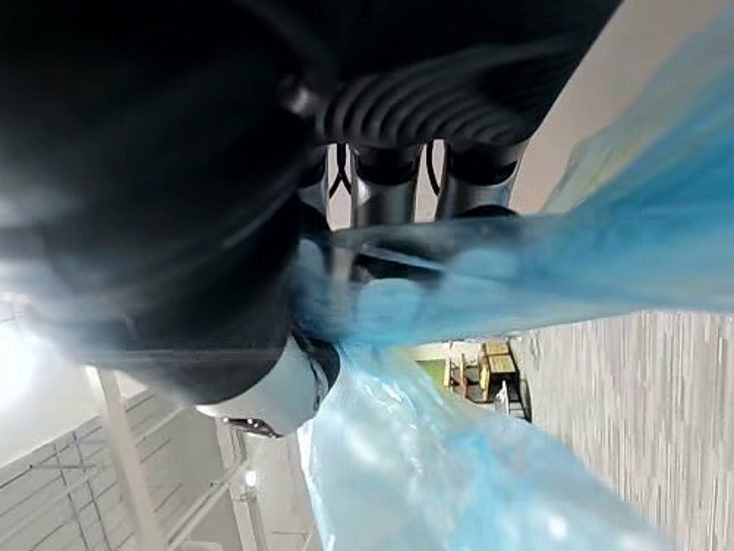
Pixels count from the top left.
[INFO] farther from lens, the spot at (82, 337) or the spot at (457, 241): the spot at (457, 241)
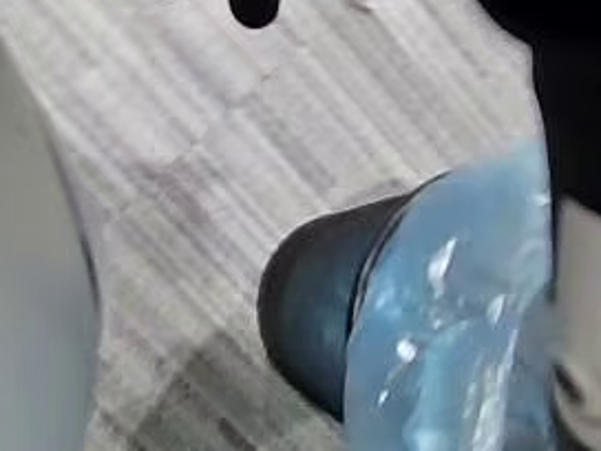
[INFO] farther from lens, the blue bag at (473, 363) or the spot at (493, 78): the spot at (493, 78)
